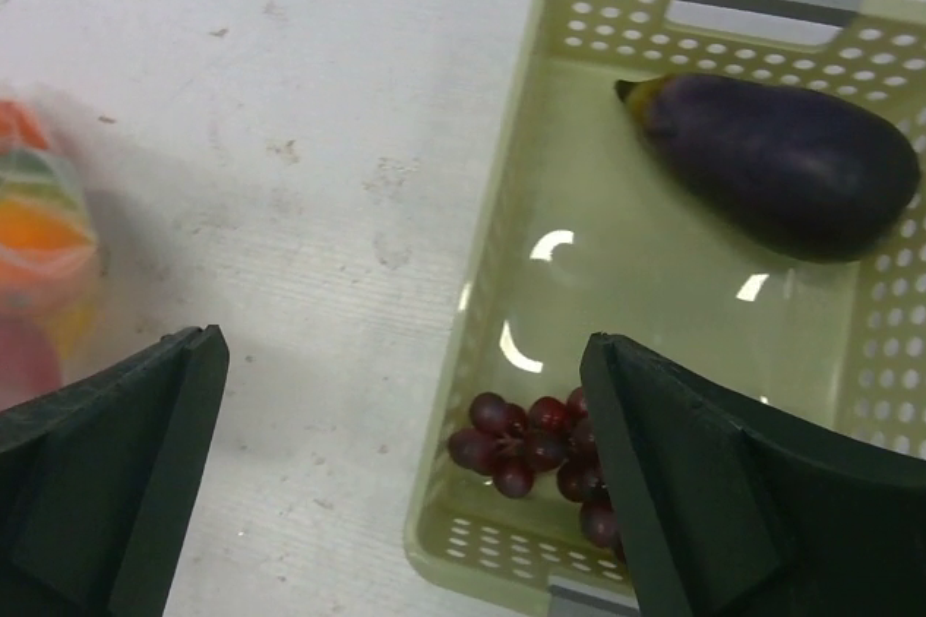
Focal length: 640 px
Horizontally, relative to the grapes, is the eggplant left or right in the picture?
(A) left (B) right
(B) right
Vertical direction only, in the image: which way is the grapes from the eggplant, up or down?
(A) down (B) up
(A) down
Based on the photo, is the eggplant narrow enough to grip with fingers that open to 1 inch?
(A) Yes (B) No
(B) No
